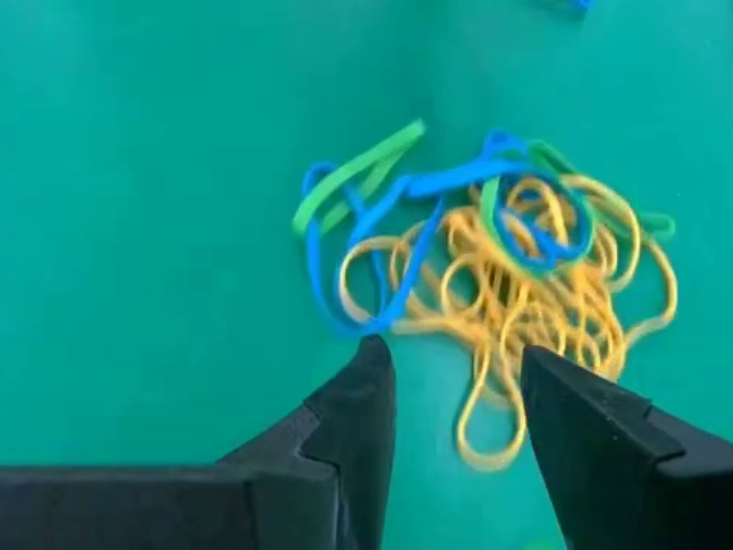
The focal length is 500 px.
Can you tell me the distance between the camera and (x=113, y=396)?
19.0 cm

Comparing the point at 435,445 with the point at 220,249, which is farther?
the point at 220,249

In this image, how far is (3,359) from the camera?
192mm

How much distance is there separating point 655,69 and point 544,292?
0.166 metres

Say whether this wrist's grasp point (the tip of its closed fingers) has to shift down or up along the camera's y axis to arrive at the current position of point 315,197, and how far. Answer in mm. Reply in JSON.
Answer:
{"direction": "up", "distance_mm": 51}

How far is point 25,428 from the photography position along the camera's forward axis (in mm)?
185

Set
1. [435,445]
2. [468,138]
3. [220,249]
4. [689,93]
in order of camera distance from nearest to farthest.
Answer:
1. [435,445]
2. [220,249]
3. [468,138]
4. [689,93]

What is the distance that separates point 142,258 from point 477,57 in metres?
0.189

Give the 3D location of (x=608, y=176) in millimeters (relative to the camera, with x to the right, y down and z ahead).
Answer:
(121, -49, 237)

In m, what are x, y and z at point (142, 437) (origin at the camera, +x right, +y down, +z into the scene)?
(-0.080, 0.058, 0.186)

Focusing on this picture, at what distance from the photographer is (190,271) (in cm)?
20.8

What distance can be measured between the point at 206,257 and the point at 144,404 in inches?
2.38

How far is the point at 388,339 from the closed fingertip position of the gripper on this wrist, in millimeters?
97

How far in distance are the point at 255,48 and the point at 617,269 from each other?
0.202m

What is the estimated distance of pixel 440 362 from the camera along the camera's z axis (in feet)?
0.660

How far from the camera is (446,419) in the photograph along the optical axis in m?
0.194

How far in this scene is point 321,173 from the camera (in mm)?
227

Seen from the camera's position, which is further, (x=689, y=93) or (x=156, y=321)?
(x=689, y=93)

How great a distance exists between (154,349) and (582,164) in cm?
21.0

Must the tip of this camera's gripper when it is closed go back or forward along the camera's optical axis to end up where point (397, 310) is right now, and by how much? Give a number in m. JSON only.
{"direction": "forward", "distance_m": 0.090}

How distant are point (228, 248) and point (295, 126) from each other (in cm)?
6.7

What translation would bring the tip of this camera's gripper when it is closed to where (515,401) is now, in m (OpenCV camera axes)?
(0.038, 0.031, 0.085)

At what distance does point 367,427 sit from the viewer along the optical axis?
72 mm

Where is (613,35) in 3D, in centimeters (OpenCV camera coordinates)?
(14.0, -13.6, 27.0)

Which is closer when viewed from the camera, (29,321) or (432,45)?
(29,321)

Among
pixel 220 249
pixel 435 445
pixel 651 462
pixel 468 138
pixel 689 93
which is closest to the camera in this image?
pixel 651 462

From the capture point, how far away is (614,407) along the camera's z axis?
0.234ft
